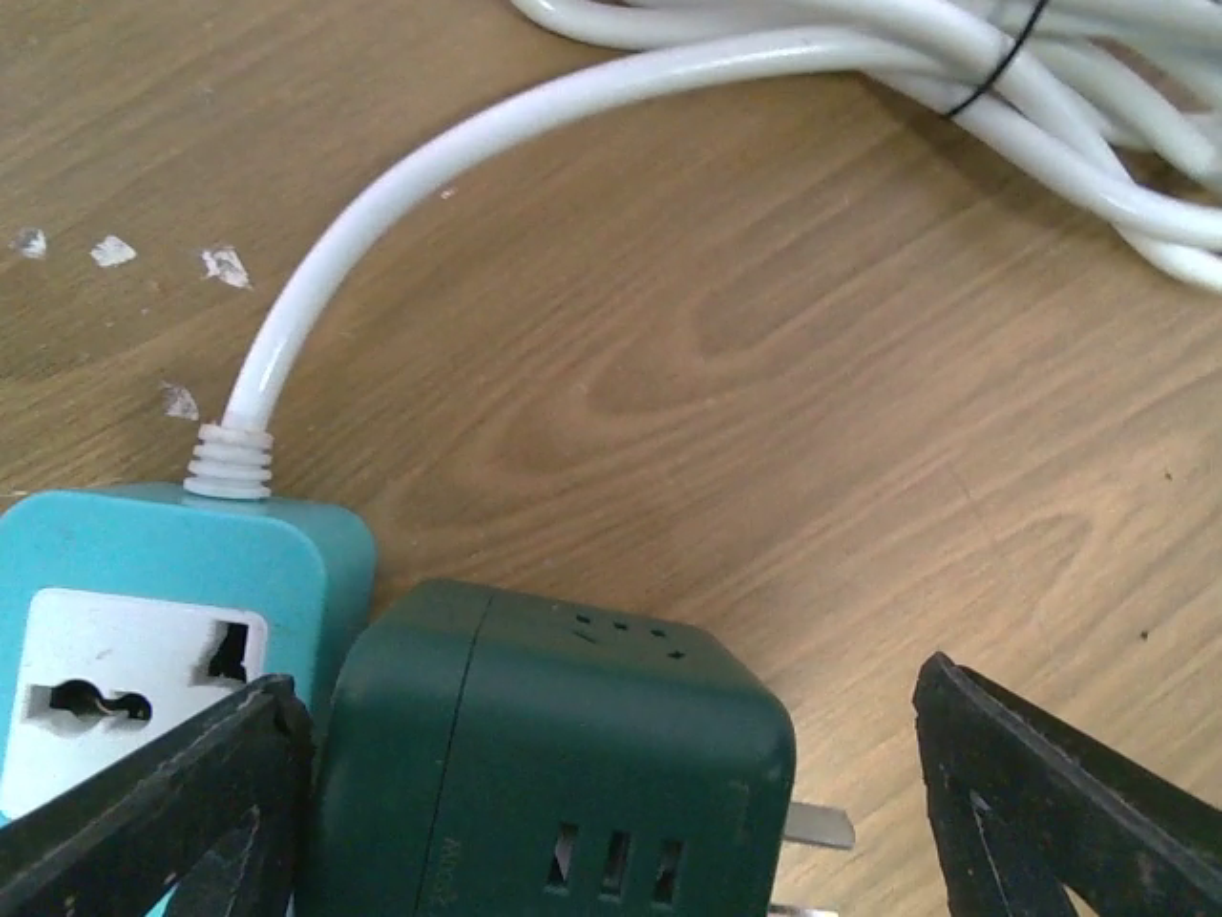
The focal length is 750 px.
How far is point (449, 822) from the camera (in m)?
0.082
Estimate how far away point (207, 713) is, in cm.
8.0
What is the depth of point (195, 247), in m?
0.139
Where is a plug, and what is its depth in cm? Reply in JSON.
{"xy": [537, 755], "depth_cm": 8.3}
